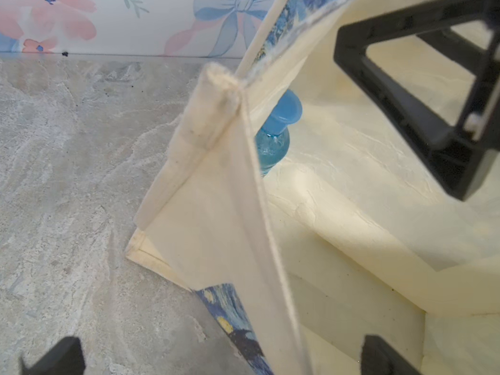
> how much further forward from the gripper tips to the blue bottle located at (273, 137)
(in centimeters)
approx. 17.1 centimeters
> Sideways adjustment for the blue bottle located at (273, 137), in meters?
0.039 meters right
